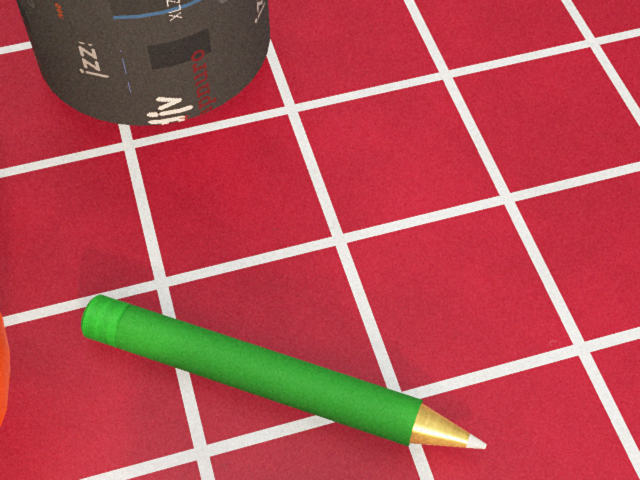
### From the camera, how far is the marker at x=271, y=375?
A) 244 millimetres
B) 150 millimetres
A)

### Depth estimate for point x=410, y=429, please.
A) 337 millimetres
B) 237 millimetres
B)

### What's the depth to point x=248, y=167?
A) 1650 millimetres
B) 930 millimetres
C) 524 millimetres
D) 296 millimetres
D)

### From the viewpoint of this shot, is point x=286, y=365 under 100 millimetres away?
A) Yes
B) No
B)

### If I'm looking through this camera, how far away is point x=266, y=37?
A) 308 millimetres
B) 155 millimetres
A)

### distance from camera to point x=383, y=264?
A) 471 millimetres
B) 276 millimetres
B)

